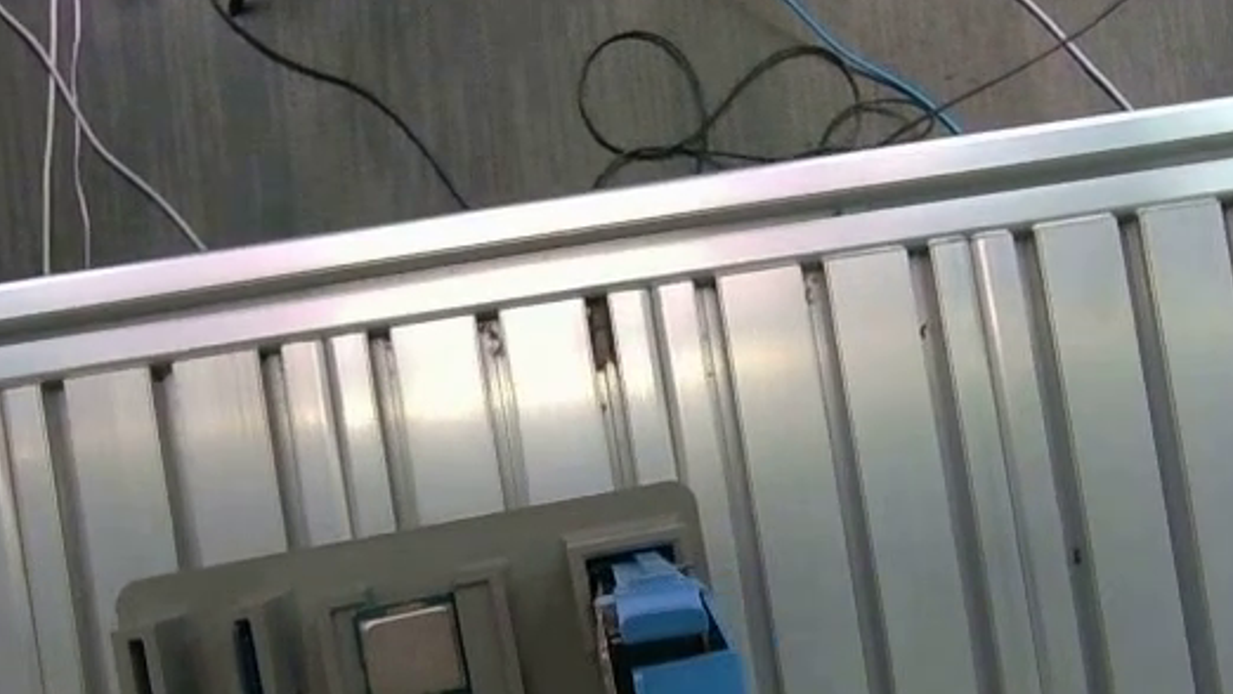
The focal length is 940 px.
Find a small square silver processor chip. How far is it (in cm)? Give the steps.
Position in the image: (412, 657)
Edges: (363, 663), (459, 647)
Size in the image = sqrt((459 - 363)^2 + (663 - 647)^2) = 97 px
Physical size: about 3.2 cm
Distance = focal length * physical size / size in the image = 940 * 3.2 / 97 = 31.0 cm
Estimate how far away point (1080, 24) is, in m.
1.226
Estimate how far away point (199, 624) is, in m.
0.326
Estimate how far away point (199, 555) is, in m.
0.339
